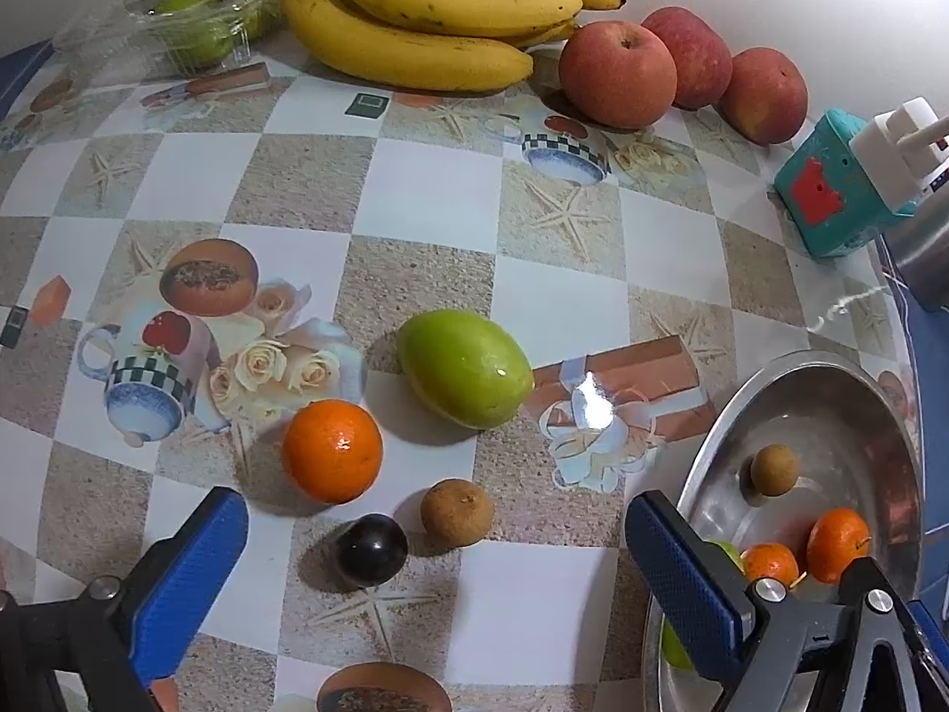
<question>would the green fruit @ (464, 378) be more than 100 mm across
(yes/no)</question>
<answer>no</answer>
<question>would the small brown fruit @ (457, 512) be more than 60 mm across
(yes/no)</question>
<answer>no</answer>
<question>How far is the dark plum @ (371, 551) located from the green fruit @ (464, 378)? Answer in a sentence.</question>
<answer>The distance from the dark plum @ (371, 551) to the green fruit @ (464, 378) is 66 mm.</answer>
